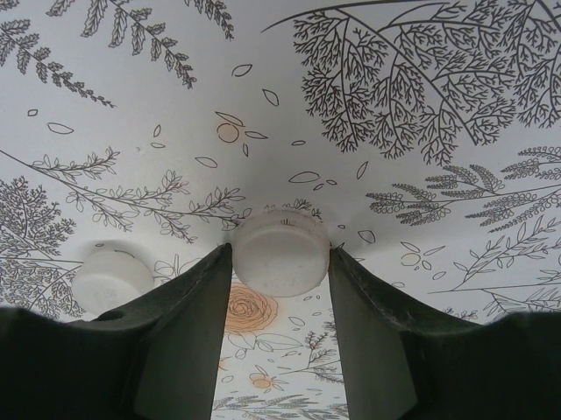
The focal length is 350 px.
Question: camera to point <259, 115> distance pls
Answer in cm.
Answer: 11.5 centimetres or so.

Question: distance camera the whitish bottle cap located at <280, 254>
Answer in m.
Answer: 0.134 metres from the camera.

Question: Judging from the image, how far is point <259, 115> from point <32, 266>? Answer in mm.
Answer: The distance is about 131 millimetres.

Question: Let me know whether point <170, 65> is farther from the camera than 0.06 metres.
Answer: yes

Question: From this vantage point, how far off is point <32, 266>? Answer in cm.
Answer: About 15.9 centimetres from the camera.

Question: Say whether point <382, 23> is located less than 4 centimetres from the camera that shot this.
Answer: no

